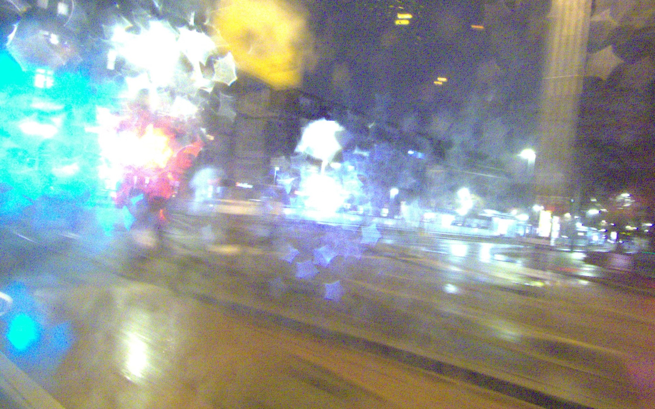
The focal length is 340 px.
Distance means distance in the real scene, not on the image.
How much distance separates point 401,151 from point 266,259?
61.8 m

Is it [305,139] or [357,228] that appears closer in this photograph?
[357,228]

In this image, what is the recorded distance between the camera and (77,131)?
32965 millimetres

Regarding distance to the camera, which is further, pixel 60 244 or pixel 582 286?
pixel 582 286

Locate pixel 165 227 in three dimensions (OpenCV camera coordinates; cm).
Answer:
(-330, 27, 679)

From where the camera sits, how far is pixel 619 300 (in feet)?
29.9

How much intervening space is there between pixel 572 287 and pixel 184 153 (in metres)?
40.1

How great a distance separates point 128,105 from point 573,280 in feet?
50.0

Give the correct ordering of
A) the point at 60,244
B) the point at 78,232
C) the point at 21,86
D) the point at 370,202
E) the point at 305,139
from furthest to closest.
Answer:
the point at 370,202, the point at 305,139, the point at 21,86, the point at 78,232, the point at 60,244

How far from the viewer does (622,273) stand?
56.8ft

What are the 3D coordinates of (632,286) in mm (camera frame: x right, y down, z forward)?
(11377, 2618, 12614)

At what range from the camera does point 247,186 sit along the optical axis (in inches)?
221

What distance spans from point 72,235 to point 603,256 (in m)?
25.3

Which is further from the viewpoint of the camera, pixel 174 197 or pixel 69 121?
pixel 69 121

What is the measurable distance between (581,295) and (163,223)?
1037cm

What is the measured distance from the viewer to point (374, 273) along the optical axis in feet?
23.2

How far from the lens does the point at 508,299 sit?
20.6 ft

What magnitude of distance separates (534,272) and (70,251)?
10.6 m

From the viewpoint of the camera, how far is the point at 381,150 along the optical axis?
54.4 metres

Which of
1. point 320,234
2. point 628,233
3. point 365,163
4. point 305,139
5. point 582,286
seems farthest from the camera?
point 365,163

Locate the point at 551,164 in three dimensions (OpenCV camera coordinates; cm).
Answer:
(455, -97, 689)

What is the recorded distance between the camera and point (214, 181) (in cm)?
4499

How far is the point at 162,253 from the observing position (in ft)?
22.2
